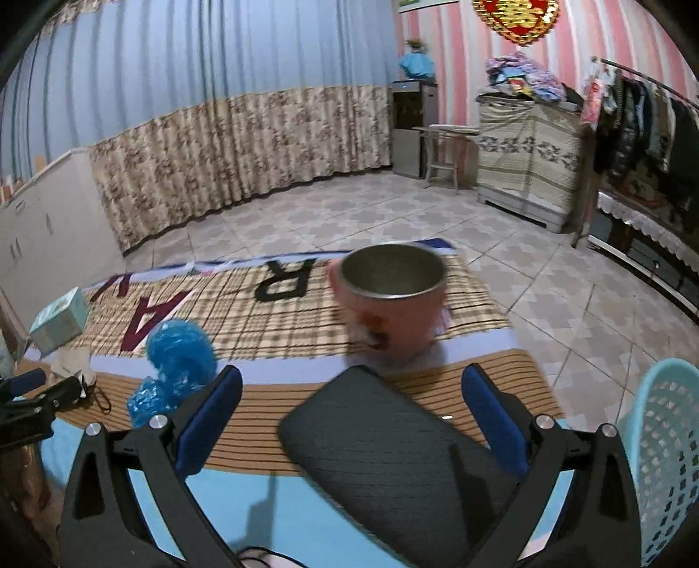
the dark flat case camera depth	131 millimetres
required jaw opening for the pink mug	73 millimetres
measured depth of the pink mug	158 millimetres
